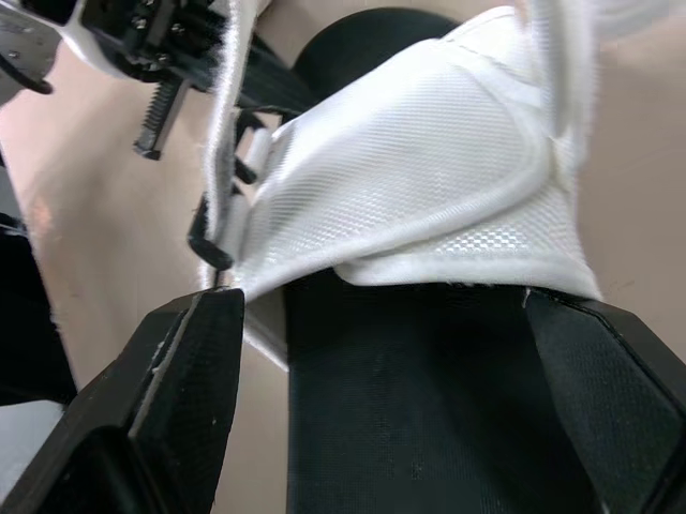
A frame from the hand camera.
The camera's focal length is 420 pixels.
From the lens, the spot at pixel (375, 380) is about 0.128 meters away.
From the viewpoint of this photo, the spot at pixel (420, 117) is 0.116 meters away.
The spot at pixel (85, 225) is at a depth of 0.283 meters.
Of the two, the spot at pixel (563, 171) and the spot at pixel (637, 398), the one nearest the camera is the spot at pixel (637, 398).
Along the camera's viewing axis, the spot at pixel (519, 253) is 0.088 meters out.
